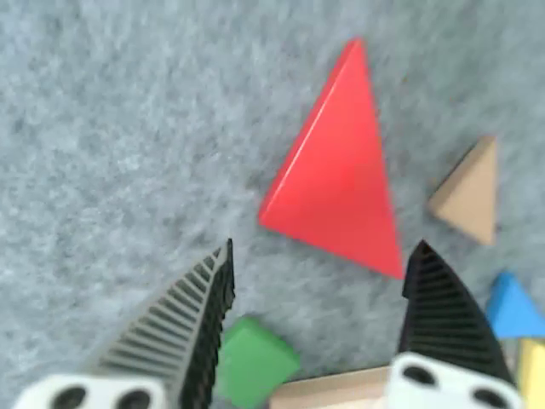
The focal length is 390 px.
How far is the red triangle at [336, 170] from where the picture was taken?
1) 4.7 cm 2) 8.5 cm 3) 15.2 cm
3

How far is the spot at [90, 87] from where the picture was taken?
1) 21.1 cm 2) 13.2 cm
2

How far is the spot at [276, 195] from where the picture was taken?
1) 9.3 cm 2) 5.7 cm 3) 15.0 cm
3

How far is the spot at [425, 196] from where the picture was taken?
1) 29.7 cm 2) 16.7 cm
2

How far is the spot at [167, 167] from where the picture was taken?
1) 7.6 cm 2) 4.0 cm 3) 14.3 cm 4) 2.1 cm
3

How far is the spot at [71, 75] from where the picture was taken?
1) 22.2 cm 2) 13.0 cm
2

